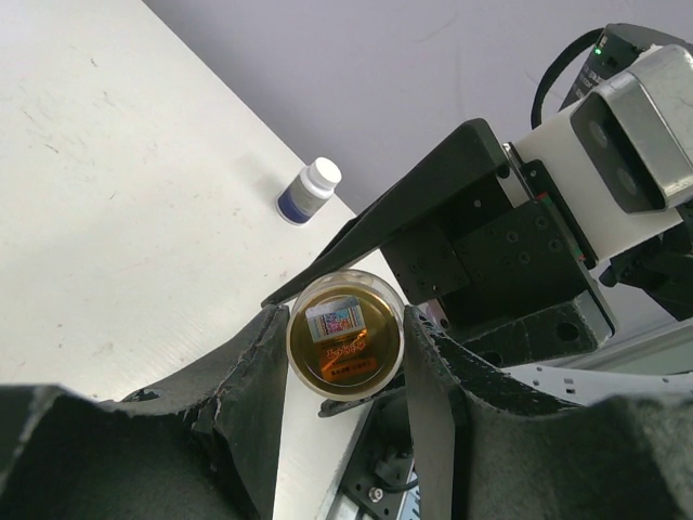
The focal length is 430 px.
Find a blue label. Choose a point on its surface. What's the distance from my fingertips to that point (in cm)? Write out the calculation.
Where the fingertips would meet: pixel (347, 315), depth ≈ 14.9 cm
Blue label: pixel (306, 192), depth ≈ 52.1 cm
Forward = object depth − fingertip depth = 52.1 − 14.9 = 37.2 cm
Right of the fingertips ≈ -4.9 cm
Down from the fingertips ≈ -10.6 cm
Distance = √(forward² + right² + down²) = √(37.2² + (-4.9)² + (-10.6)²) = 39.0 cm
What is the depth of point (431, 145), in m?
0.615
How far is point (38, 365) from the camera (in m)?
0.310
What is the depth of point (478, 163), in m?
0.162
